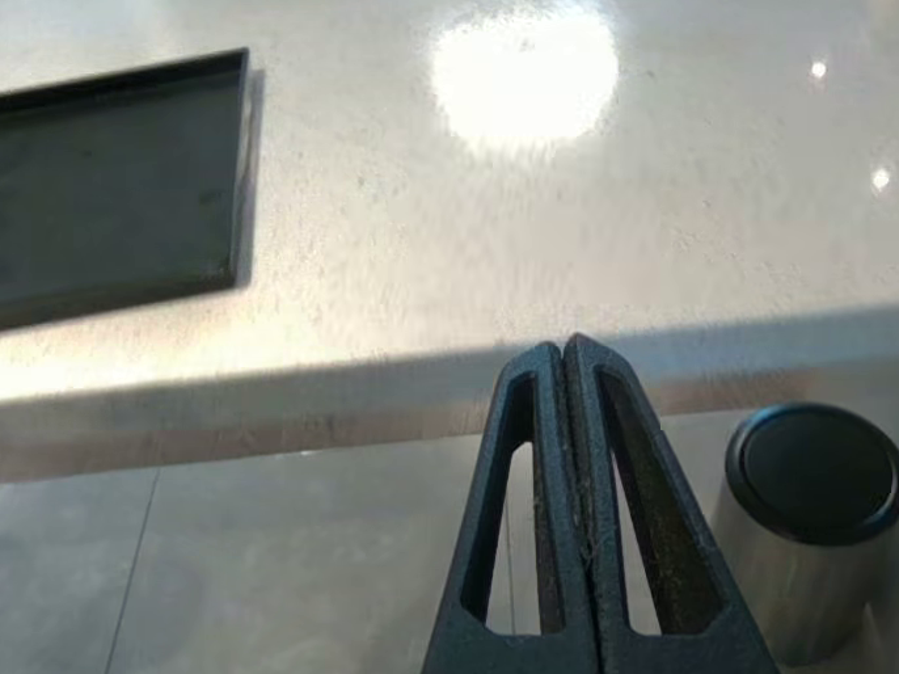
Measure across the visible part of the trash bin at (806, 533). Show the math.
Physical span ≈ 18.5 cm
Opposite edges: (718, 500), (881, 562)
Span in pixels = √((881 − 718)² + (562 − 500)²) = 174 px
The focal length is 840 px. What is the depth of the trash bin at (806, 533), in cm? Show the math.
Distance = focal length × physical span / span in pixels = 840 × 18.5 / 174 = 89.3 cm
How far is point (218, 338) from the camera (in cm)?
41.1
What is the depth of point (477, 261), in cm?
42.9
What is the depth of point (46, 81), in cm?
60.7
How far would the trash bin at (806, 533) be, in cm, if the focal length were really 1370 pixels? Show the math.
Distance = focal length × physical span / span in pixels = 1370 × 18.5 / 174 = 145.7 cm
